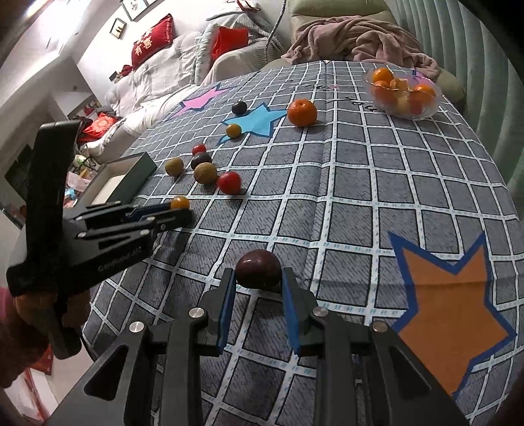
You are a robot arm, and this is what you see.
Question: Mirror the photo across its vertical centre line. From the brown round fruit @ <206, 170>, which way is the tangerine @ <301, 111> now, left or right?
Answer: left

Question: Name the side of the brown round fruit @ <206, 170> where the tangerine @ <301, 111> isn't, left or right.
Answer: left

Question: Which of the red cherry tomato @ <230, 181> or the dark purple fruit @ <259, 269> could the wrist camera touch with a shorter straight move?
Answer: the dark purple fruit

